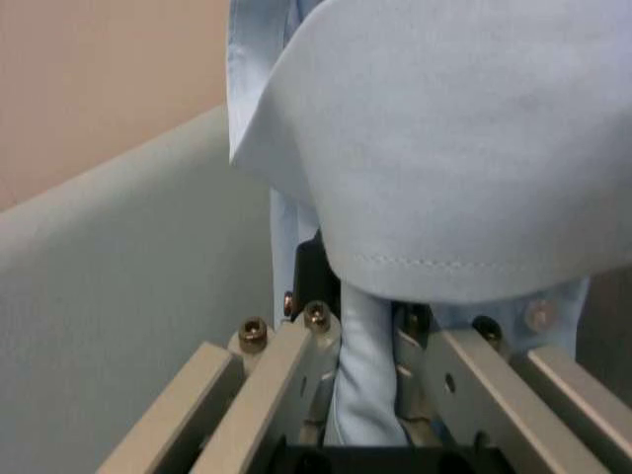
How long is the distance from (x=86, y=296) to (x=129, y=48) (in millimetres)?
338

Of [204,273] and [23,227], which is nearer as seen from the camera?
[23,227]

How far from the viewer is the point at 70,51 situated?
0.497m

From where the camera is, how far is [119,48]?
549 mm

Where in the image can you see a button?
(537, 316)

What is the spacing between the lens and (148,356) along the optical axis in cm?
49.0

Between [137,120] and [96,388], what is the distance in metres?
0.354

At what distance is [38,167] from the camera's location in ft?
1.599

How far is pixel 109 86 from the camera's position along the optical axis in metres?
0.546

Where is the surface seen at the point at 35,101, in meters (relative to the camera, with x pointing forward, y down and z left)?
(0.473, -0.155, 0.417)

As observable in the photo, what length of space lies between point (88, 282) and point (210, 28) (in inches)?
17.36

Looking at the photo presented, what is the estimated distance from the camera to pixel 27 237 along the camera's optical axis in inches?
15.72

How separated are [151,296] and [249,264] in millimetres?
190

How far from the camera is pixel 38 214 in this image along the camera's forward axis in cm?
41.4

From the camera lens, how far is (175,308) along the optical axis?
523mm

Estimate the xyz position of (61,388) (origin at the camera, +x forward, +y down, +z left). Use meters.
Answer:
(0.412, 0.146, 0.328)
